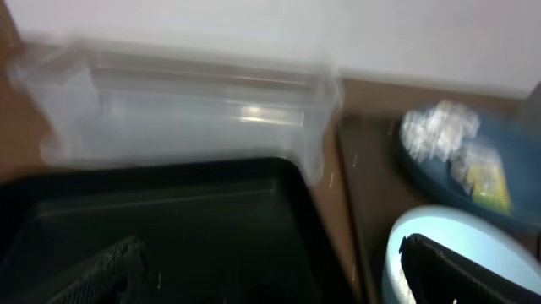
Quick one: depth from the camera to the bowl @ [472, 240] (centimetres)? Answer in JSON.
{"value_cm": 23.4}
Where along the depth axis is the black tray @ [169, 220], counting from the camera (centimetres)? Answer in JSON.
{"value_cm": 26.5}
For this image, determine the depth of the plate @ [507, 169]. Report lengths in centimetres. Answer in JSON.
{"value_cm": 36.4}
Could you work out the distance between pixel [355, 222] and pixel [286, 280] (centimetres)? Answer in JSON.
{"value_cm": 9.6}
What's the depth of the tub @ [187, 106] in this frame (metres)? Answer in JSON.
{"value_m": 0.290}
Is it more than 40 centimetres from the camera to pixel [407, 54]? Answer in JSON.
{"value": true}
